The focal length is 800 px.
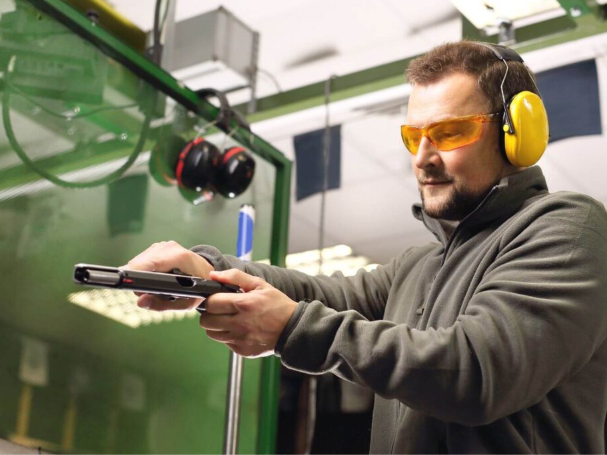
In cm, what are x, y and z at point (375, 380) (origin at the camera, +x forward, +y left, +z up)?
(112, -10, -22)

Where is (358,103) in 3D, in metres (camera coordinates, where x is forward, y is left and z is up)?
(3.11, -0.21, 0.48)

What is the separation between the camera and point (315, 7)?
3125mm

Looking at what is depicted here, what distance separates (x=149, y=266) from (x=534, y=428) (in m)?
0.63

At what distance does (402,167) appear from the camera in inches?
163

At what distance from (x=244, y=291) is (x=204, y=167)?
107cm

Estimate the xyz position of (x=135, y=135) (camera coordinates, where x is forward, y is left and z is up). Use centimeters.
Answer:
(216, 45, 25)

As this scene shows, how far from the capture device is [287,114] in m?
3.23

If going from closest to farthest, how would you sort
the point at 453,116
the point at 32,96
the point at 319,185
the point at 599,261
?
the point at 599,261
the point at 453,116
the point at 32,96
the point at 319,185

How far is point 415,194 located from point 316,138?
128 cm

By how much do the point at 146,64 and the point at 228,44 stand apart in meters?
0.72

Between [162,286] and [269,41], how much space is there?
7.75ft

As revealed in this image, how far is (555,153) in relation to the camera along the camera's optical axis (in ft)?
12.8

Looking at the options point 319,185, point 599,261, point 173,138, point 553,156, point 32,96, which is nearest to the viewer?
point 599,261

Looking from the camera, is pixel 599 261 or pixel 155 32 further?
pixel 155 32

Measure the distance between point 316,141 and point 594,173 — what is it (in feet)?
5.57

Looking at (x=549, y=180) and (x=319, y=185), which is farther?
(x=549, y=180)

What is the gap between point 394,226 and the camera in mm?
4936

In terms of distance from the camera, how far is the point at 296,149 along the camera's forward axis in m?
3.37

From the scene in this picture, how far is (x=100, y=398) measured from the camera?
192 cm

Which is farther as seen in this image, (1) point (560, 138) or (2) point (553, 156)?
(2) point (553, 156)

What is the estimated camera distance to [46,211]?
1.86m

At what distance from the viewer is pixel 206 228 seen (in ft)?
7.71
